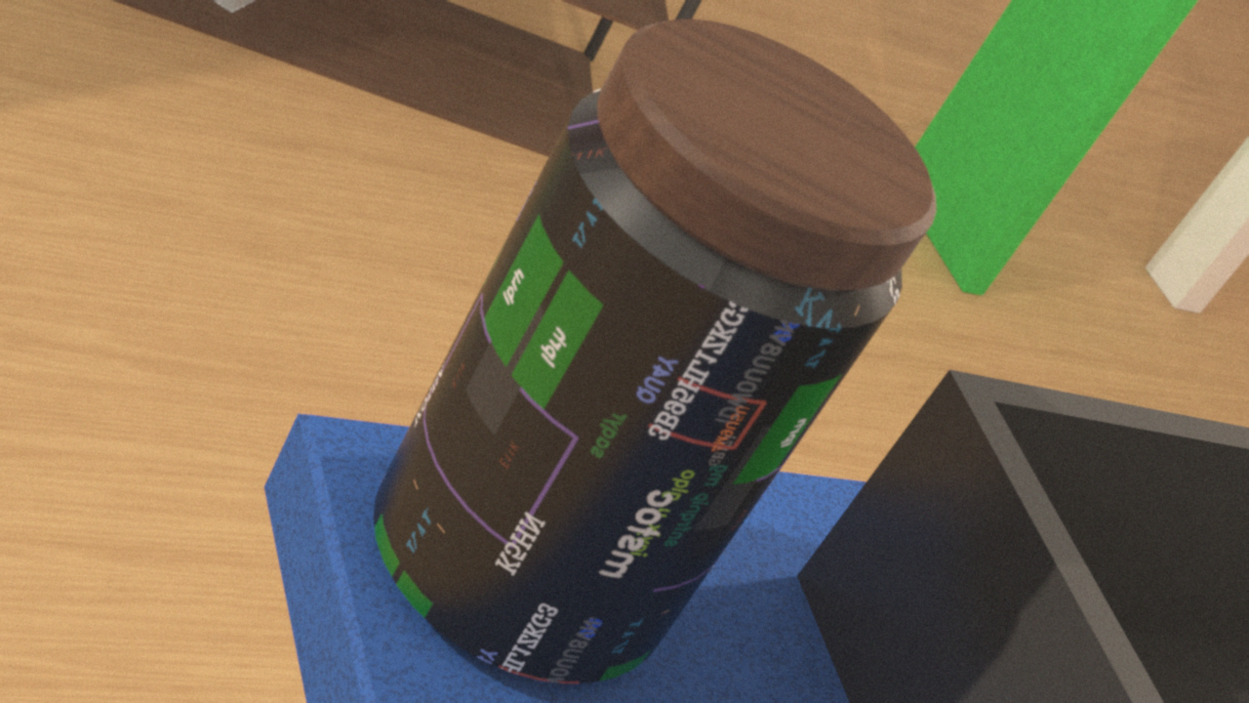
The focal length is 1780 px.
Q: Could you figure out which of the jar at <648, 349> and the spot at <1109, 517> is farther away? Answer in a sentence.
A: Ranking the jar at <648, 349> and the spot at <1109, 517> by depth, the farther comes out as the spot at <1109, 517>.
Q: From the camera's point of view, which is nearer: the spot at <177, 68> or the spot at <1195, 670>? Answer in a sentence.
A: Weighing the spot at <177, 68> against the spot at <1195, 670> for camera distance, the nearer is the spot at <1195, 670>.
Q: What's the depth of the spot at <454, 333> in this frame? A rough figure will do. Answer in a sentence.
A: The estimated depth of the spot at <454, 333> from the camera is 1989 millimeters.
